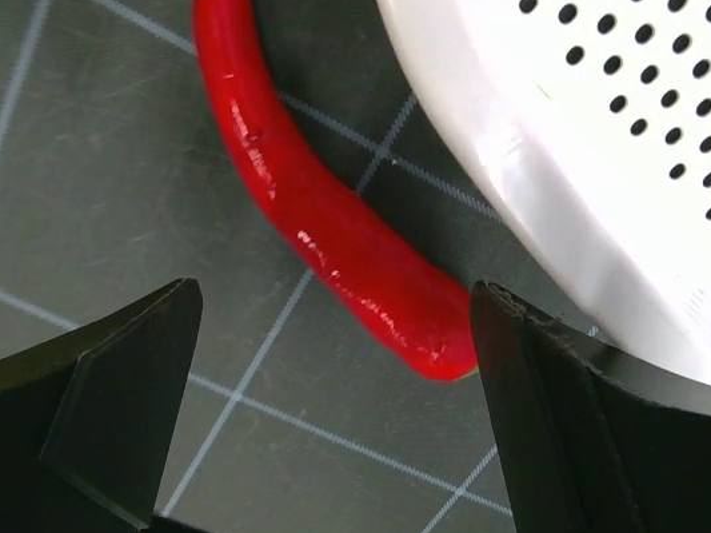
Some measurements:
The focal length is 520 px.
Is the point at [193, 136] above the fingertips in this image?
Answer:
yes
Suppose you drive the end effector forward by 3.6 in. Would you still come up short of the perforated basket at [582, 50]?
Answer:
no
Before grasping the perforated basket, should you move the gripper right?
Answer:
yes
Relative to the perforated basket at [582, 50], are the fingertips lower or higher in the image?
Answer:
lower
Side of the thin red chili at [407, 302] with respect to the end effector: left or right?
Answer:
right
